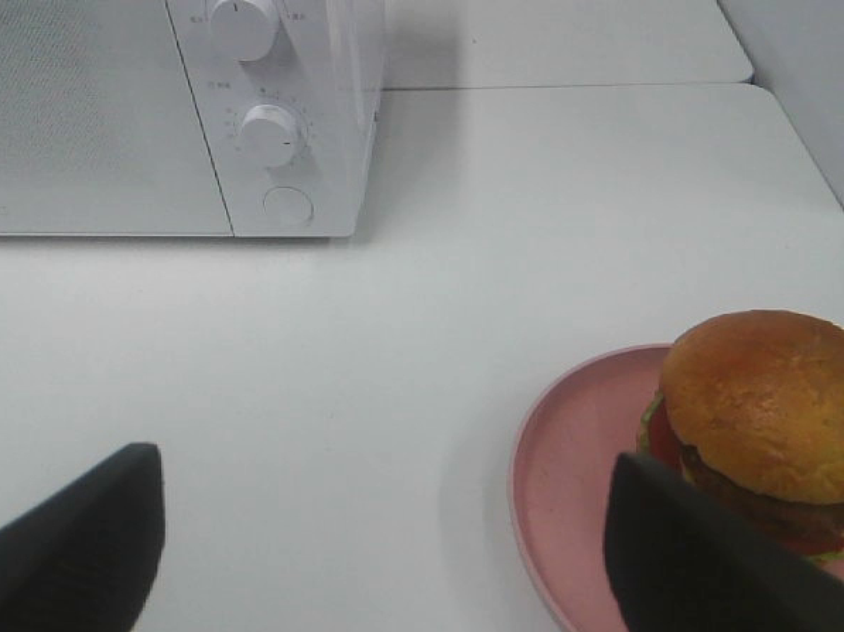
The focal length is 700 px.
<question>camera to the burger distance pls
No need to be exact.</question>
<answer>In this image, the depth of the burger is roughly 27 centimeters.</answer>
<question>Determine if the round pink plate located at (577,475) is positioned left of the end effector. Return a boolean.</question>
<answer>False</answer>
<question>Should the TCP slide left or right to align with the burger?</question>
<answer>In this image, the burger sits on the gripper's right.</answer>
<question>How far forward of the tool tip is the round pink plate, along the tool axis? No need to be exact.</question>
<answer>Counting only the direction the gripper points, the round pink plate is ahead of the jaw tips by 21 centimeters.</answer>
